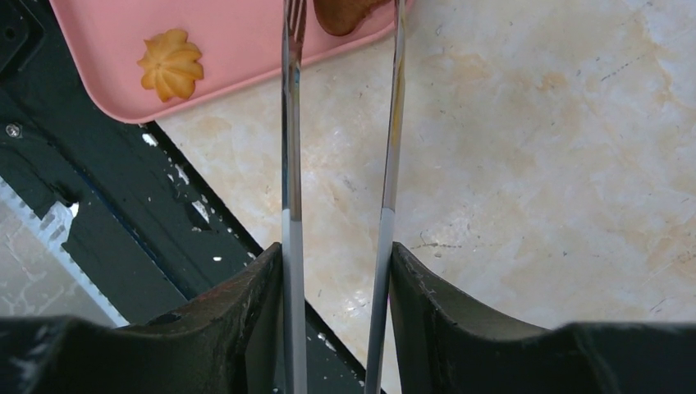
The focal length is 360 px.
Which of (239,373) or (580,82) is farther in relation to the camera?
(580,82)

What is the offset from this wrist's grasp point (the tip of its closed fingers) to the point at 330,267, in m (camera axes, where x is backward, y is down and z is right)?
(-0.096, 0.026, -0.008)

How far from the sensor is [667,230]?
21.1 cm

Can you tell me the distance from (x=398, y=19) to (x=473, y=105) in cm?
6.7

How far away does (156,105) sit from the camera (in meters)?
0.235

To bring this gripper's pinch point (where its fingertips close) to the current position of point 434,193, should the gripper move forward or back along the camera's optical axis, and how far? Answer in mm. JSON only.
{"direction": "forward", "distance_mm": 77}

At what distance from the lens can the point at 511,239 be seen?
22.5 cm

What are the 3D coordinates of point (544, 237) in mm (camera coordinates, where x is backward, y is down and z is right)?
(-222, 24, 123)

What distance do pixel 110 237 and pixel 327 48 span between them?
0.673ft

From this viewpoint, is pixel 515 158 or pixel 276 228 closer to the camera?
pixel 515 158

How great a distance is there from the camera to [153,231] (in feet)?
0.838

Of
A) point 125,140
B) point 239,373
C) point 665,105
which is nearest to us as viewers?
point 239,373

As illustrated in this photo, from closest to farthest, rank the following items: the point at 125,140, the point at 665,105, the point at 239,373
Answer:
the point at 239,373 < the point at 665,105 < the point at 125,140

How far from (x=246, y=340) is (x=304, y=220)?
16.2cm

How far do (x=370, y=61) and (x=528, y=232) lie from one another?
14.5cm

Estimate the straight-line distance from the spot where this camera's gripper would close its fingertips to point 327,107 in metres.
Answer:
0.110

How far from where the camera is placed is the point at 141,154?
24.6 cm

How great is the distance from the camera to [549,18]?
19.8cm

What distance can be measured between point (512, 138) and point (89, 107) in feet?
0.927

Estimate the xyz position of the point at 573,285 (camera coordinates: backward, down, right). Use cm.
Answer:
(-22.5, 5.5, 14.4)

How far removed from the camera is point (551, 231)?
0.221 metres

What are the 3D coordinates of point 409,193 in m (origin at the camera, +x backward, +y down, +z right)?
(-0.228, -0.004, 0.039)

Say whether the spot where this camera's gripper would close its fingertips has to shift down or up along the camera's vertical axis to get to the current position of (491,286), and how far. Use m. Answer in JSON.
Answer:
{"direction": "down", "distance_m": 0.036}

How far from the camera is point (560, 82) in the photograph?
20.4 cm

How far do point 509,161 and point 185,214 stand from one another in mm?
220

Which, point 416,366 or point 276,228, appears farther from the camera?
point 276,228

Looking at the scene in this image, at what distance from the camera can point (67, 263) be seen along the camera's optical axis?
266 mm
